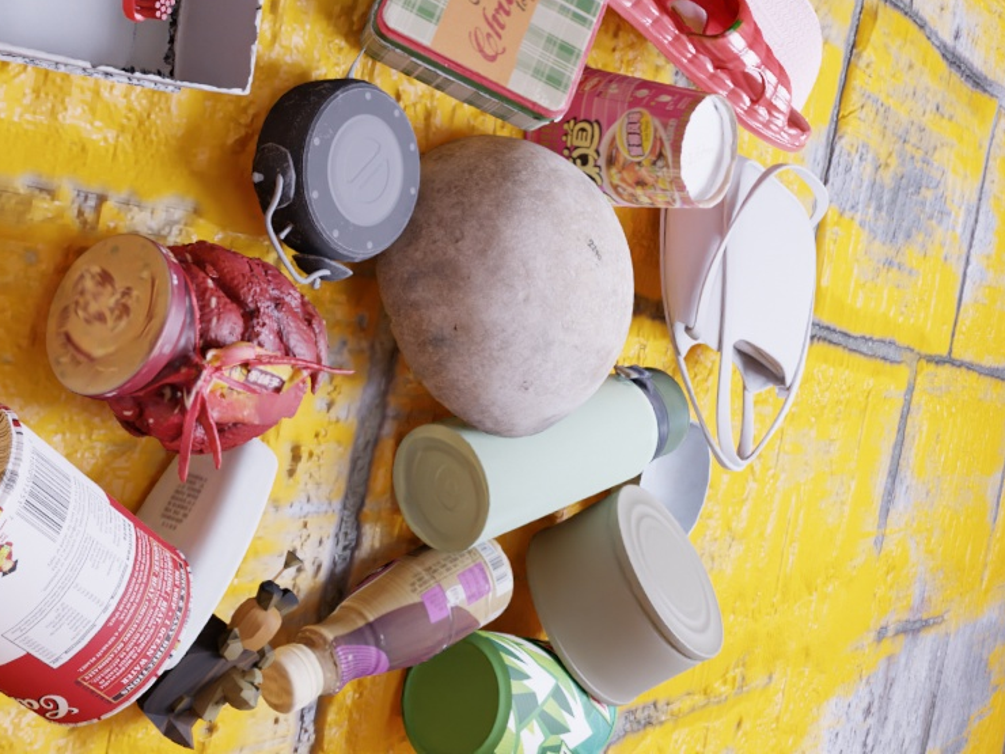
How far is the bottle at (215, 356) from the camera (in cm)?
54.9
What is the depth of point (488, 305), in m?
0.665
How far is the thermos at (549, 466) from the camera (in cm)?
79.9
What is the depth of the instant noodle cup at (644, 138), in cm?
78.7
